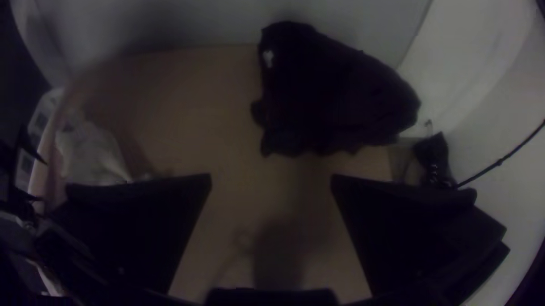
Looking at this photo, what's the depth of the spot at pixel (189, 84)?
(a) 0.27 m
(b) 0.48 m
b
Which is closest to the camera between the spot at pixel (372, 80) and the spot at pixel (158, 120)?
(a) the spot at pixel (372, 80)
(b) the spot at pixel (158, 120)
a
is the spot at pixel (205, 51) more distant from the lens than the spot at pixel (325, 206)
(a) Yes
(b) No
a
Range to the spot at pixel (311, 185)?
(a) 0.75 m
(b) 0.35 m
b
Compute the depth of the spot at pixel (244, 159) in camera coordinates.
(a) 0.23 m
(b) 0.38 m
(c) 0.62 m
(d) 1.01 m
b
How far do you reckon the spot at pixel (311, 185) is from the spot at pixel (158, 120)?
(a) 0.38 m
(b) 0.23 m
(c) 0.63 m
a
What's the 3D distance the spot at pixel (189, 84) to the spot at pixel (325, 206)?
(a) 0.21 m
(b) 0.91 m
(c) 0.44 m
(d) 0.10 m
c
